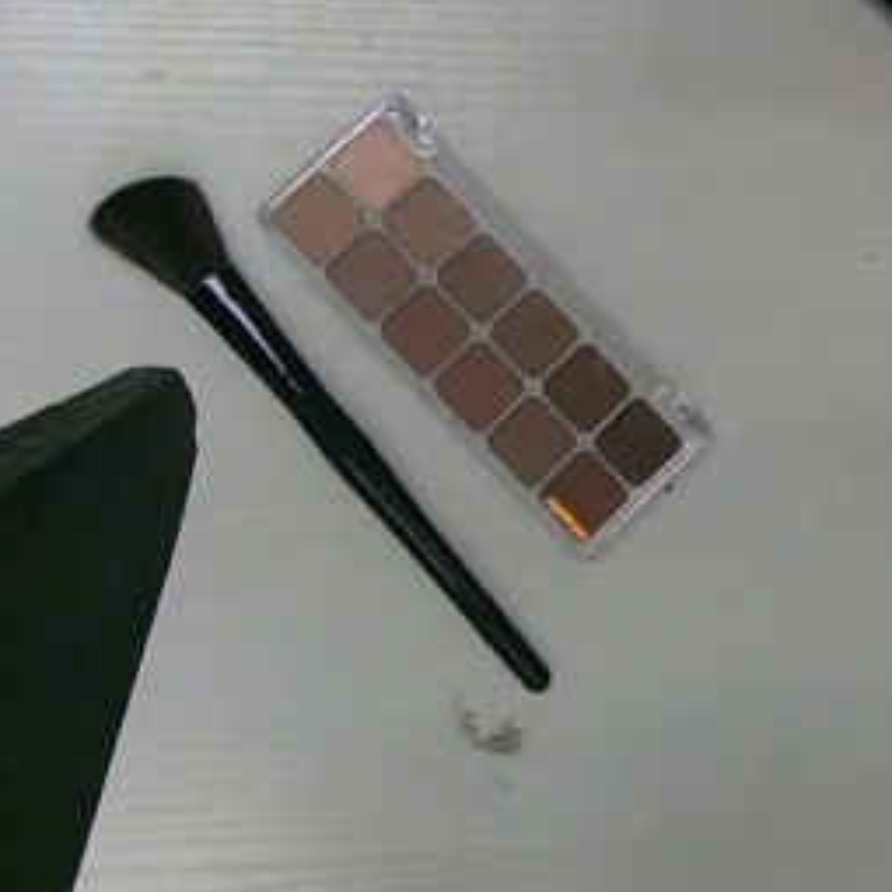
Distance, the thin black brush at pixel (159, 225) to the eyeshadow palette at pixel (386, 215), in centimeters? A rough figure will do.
approximately 6 centimeters

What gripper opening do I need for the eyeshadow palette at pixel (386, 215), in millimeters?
approximately 49 millimeters

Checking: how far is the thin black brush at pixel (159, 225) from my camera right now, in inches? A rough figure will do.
approximately 14 inches

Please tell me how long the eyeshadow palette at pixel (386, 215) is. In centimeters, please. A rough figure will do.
approximately 13 centimeters

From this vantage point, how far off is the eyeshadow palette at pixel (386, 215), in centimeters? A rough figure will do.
approximately 38 centimeters

